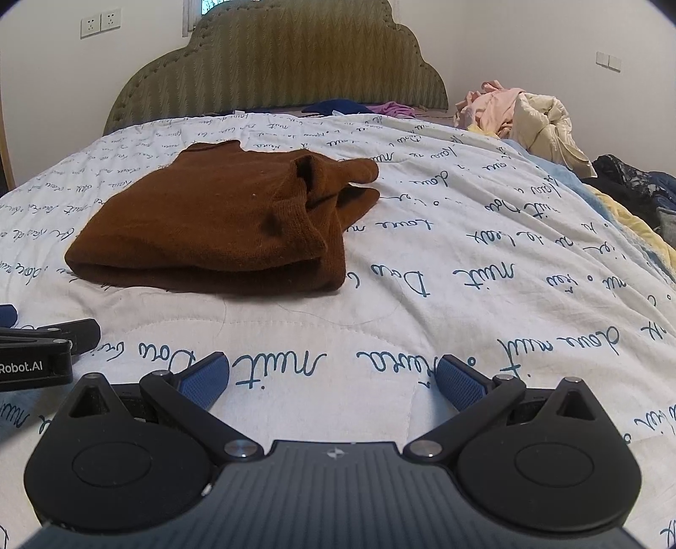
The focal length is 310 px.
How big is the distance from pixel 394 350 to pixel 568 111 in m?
2.125

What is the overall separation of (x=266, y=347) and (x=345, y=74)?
5.481 ft

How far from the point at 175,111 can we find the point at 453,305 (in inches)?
51.67

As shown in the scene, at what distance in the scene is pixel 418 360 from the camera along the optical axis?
145 mm

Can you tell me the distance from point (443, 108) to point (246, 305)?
2.365 m

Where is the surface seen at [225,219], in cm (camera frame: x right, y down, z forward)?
(-7.0, -4.1, 19.2)

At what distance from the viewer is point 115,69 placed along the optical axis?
0.779 m

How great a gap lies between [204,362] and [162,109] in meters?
1.296

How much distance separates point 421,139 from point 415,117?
29.47 inches

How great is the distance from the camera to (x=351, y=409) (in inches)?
4.92

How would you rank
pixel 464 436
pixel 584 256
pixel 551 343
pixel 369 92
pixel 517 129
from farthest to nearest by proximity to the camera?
1. pixel 369 92
2. pixel 517 129
3. pixel 584 256
4. pixel 551 343
5. pixel 464 436

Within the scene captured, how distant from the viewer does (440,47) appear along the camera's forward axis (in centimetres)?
165.8

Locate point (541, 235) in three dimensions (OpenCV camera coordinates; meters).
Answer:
(0.196, -0.045, 0.248)

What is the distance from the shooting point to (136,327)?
0.155 m

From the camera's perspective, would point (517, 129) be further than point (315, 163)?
Yes

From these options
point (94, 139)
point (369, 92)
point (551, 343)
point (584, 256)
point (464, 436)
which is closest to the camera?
point (464, 436)

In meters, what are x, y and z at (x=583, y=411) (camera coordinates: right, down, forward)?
(0.069, 0.036, 0.061)

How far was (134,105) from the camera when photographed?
2.944ft

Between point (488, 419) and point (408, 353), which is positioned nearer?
point (488, 419)

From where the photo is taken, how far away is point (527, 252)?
0.215 meters

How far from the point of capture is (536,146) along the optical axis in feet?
2.137

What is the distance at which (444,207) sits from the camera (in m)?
0.285

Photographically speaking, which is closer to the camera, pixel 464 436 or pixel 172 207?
pixel 464 436
